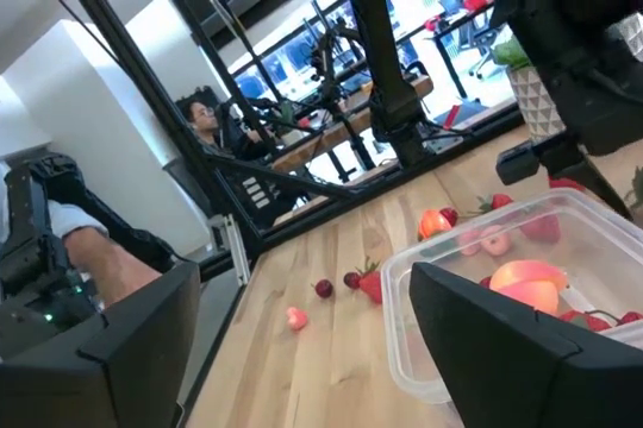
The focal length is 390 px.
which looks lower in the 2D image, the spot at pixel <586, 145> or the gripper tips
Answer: The gripper tips.
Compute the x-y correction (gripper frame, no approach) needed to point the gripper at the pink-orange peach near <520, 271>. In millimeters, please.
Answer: 170 millimeters to the right, then 85 millimeters down.
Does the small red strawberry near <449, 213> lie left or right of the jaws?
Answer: Right.
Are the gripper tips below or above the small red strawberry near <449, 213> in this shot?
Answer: Below.
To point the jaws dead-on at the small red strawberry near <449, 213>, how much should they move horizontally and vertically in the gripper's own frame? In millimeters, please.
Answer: 208 millimeters to the right, then 116 millimeters down.
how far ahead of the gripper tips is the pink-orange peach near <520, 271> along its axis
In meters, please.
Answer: 0.159 meters.
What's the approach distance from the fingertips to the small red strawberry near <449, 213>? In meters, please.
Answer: 0.369 meters.
